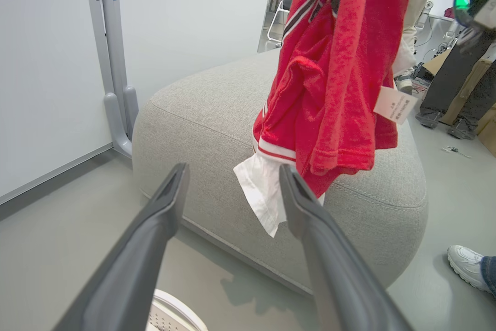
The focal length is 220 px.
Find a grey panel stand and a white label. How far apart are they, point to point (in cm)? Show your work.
Grey panel stand: at (117, 115), depth: about 69.8 cm
White label: at (395, 106), depth: about 20.4 cm
Offset across the image: about 52.5 cm
Depth offset = 69.8 - 20.4 = 49.4 cm
Total distance = sqrt(offset across the image^2 + depth offset^2) = sqrt(52.5^2 + 49.4^2) = 72.1 cm
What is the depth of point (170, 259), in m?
0.544
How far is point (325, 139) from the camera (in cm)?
19.6
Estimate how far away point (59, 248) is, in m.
0.517
